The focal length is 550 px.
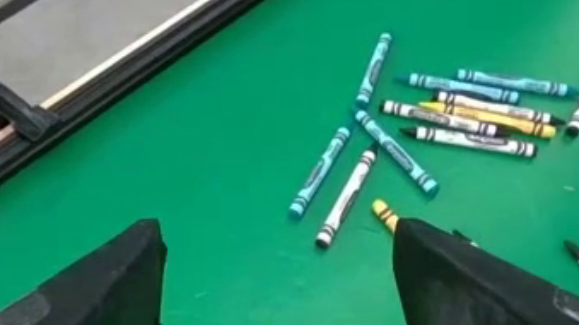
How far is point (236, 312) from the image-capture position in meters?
0.315

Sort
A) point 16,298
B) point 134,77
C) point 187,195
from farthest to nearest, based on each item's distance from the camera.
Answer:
point 134,77
point 187,195
point 16,298

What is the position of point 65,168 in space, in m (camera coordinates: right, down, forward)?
(-0.153, 0.004, 0.362)

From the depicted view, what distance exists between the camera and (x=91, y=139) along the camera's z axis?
37.8 cm

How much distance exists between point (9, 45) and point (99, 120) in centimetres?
115.3

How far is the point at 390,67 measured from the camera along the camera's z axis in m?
0.435

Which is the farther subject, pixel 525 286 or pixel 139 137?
pixel 139 137

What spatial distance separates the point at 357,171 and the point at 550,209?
0.403ft

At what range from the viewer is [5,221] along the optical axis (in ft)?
1.101

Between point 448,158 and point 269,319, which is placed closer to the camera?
point 269,319

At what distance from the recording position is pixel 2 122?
38.1 cm

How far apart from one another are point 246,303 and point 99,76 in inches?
7.86

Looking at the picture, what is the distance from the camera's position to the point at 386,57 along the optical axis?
442 mm

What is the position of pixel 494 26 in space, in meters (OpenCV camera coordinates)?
(0.165, -0.111, 0.468)

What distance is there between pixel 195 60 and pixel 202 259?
0.168 metres

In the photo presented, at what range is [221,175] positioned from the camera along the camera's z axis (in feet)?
1.208

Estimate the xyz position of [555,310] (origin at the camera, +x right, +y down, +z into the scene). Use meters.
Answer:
(0.033, 0.018, 0.072)

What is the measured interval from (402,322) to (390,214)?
0.220ft

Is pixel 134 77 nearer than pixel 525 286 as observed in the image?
No

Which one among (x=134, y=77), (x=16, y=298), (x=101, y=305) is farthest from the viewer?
(x=134, y=77)

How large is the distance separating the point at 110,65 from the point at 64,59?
1.038 metres

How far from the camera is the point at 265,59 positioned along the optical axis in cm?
43.2

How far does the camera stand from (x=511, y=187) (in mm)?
379
